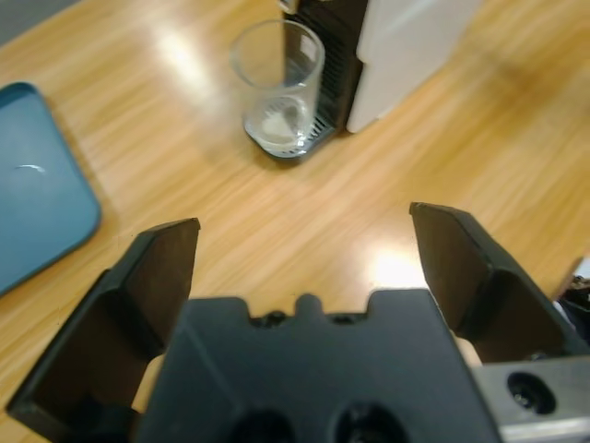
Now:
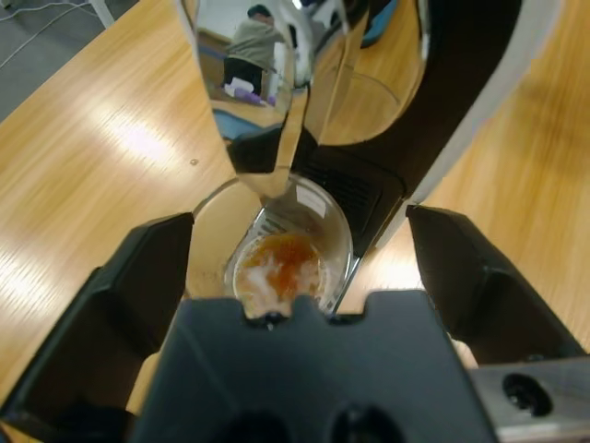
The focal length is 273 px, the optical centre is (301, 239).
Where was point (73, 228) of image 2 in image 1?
[150, 64]
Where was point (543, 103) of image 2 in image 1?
[509, 82]
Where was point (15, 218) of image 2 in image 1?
[111, 46]
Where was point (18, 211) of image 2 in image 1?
[115, 43]
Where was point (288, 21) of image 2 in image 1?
out of view
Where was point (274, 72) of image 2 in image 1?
out of view
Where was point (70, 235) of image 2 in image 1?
[147, 68]
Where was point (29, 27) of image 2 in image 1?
out of view
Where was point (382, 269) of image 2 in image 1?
[346, 148]
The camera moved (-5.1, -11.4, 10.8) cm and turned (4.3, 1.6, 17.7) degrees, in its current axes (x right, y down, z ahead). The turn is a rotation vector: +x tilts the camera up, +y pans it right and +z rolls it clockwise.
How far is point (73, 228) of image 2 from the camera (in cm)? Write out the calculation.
Same point in image 1: (150, 64)
Lens distortion: small
Corrected for the turn = (150, 64) rotated by (-4.3, -1.6, -17.7) degrees = (103, 142)
Disparity in y = 142 - 228 = -86 px
Pixels from centre = 142 - 239 = -97 px
Depth = (focal length × move down - pixels from centre × move ahead) / disparity = (273 × (-11.4) - (-97) × 10.8) / (-86) = (-3112.2 - (-1047.6)) / (-86) = -2064.6 / (-86) = 24.0 cm
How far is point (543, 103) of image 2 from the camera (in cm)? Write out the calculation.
Same point in image 1: (509, 82)
Lens distortion: small
Corrected for the turn = (509, 82) rotated by (-4.3, -1.6, -17.7) degrees = (438, 60)
Disparity in x = 438 - 543 = -105 px
Pixels from centre = 438 - 301 = 137 px
Depth = (focal length × move right - pixels from centre × move ahead) / disparity = (273 × (-5.1) - 137 × 10.8) / (-105) = (-1392.3 - 1479.6) / (-105) = -2871.9 / (-105) = 27.4 cm
